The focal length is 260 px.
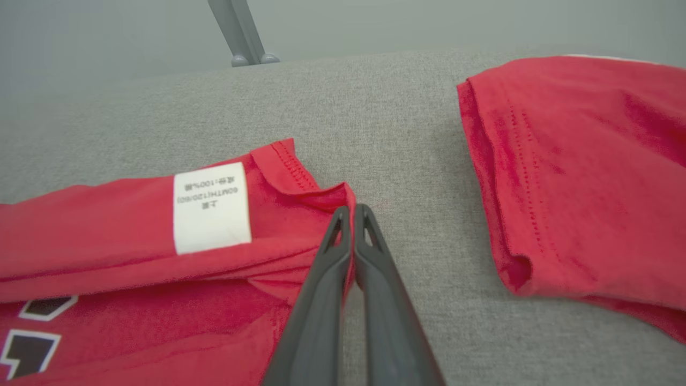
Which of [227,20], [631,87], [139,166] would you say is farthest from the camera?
[227,20]

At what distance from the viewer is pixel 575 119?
11.4 centimetres

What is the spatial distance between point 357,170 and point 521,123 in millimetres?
87

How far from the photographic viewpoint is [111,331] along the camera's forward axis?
0.389 feet

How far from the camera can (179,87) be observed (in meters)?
0.254

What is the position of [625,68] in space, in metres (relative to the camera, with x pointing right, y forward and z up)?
(0.151, 0.134, 0.065)

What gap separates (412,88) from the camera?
8.34 inches

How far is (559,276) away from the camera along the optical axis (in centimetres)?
8.7

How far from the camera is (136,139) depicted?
0.672 ft

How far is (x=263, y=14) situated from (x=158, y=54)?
0.901 ft

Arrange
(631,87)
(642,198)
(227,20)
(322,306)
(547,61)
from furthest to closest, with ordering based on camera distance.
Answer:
(227,20) > (547,61) > (631,87) > (642,198) > (322,306)

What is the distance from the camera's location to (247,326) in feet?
0.374

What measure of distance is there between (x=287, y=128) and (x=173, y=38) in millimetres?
539

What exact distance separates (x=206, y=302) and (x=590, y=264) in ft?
0.508

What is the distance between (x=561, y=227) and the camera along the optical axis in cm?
10.0

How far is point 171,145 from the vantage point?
195mm

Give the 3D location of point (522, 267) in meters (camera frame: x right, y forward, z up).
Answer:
(0.067, 0.098, -0.029)

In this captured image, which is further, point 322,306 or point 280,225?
point 280,225

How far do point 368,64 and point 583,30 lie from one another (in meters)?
0.497

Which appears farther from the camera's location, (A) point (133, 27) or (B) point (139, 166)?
(A) point (133, 27)

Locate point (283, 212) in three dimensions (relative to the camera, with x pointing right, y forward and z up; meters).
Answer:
(-0.029, 0.127, -0.010)

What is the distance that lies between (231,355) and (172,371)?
2.6cm

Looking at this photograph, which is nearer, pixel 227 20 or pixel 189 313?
pixel 189 313
